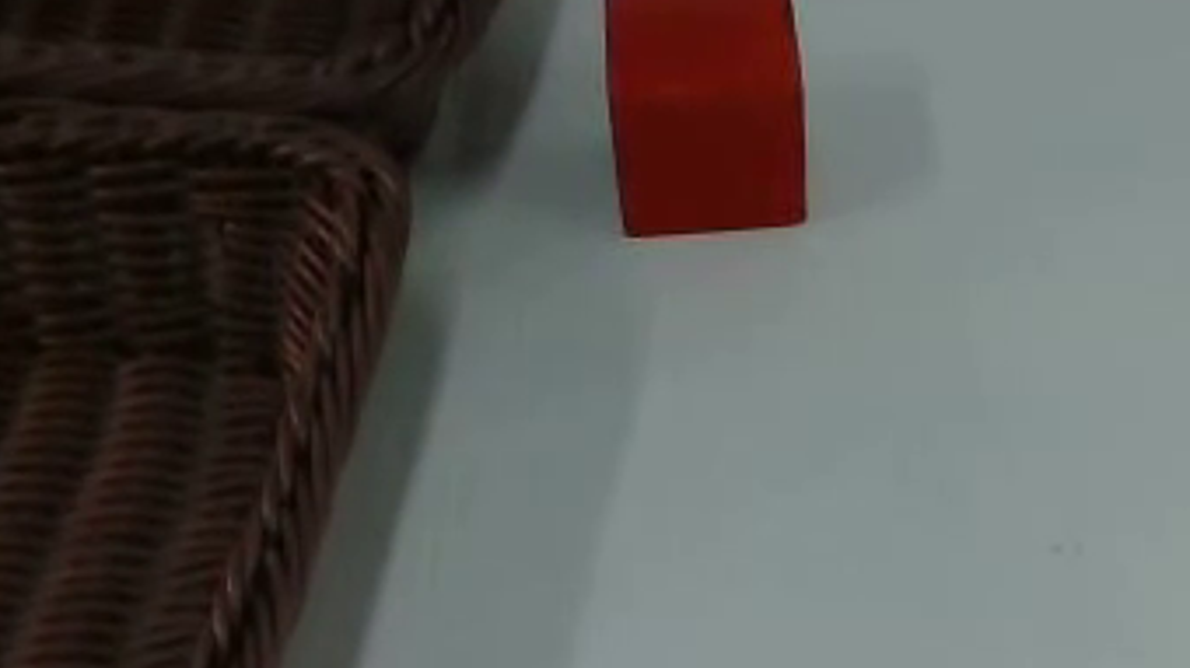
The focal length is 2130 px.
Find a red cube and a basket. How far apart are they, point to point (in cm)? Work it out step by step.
Red cube: at (705, 50), depth: about 54.5 cm
Basket: at (33, 361), depth: about 53.3 cm
Difference in the image plane: about 18.5 cm
Depth difference = 54.5 - 53.3 = 1.2 cm
Total distance = sqrt(difference in the image plane^2 + depth difference^2) = sqrt(18.5^2 + 1.2^2) = 18.5 cm
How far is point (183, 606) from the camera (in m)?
0.480
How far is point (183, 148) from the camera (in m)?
0.503
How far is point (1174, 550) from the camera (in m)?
0.498
